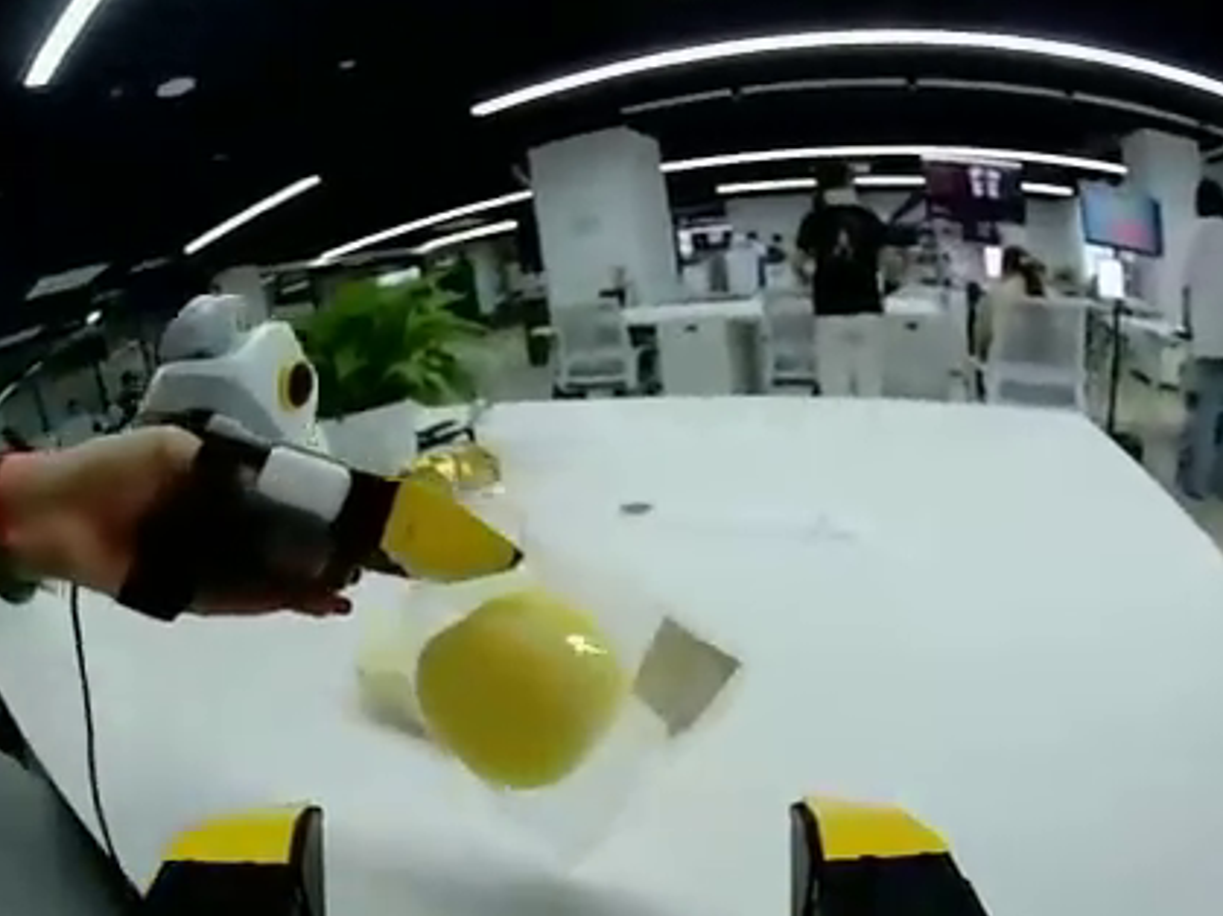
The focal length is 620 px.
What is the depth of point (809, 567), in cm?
51.6
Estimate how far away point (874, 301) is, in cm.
248.4
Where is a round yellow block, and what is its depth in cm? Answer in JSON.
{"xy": [523, 684], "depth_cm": 21.1}
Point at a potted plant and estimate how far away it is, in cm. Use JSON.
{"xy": [386, 348], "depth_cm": 84.7}
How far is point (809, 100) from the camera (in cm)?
418.3
